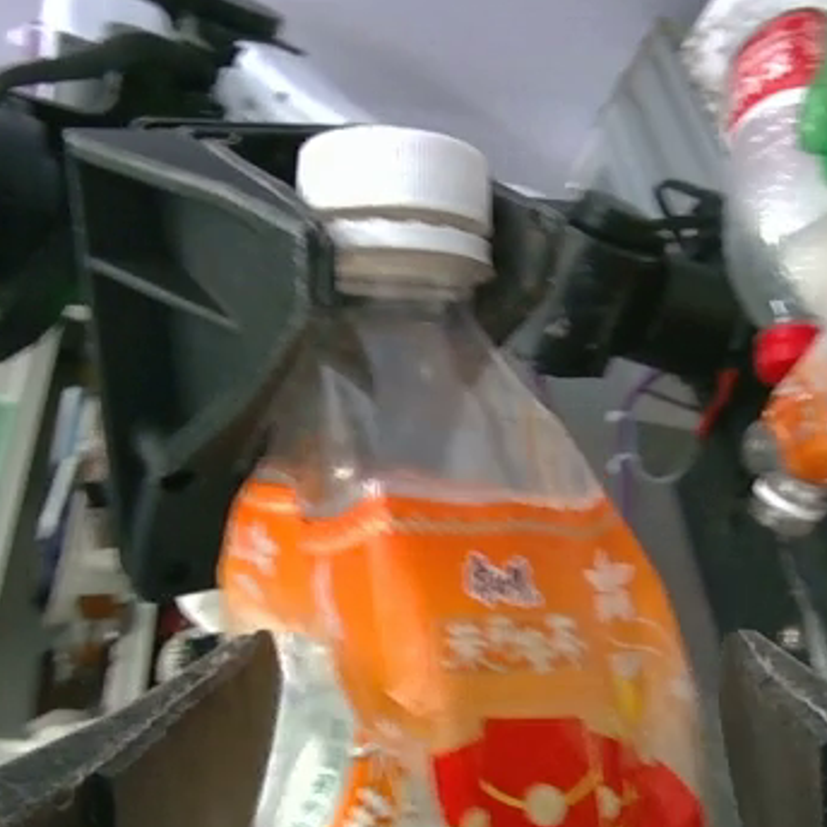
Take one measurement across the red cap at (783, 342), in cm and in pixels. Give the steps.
Actual span ≈ 3.1 cm
Edges: (755, 372), (804, 322)
Span in pixels = √((804 - 755)² + (372 - 322)²) = 70 px
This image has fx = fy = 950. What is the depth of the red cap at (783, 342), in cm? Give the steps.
Depth = focal length × actual span / span in pixels = 950 × 3.1 / 70 = 42.1 cm
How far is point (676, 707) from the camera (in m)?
0.13
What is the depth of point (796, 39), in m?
0.46
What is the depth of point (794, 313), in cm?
45.2
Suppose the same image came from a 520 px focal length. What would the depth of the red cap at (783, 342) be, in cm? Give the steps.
Depth = focal length × actual span / span in pixels = 520 × 3.1 / 70 = 23.0 cm
